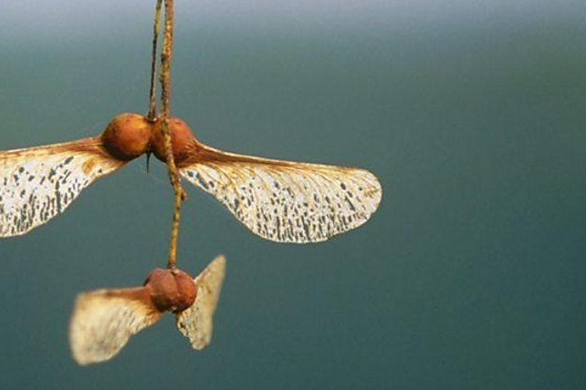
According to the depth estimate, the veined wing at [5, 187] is 23.8cm from the camera.
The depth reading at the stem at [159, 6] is 23.5cm.
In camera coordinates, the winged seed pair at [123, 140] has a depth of 23.6cm.
